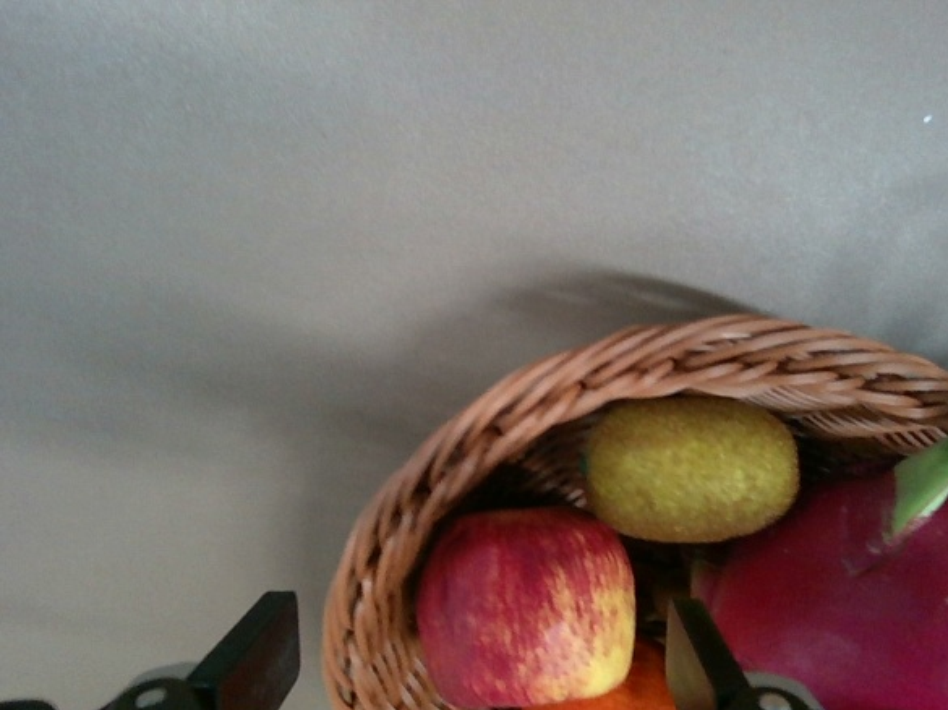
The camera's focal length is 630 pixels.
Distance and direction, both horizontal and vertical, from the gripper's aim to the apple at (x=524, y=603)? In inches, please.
right: 0.4, up: 0.1
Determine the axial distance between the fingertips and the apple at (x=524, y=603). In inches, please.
0.6
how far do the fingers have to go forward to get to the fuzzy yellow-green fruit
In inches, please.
0.7
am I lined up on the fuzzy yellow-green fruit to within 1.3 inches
no
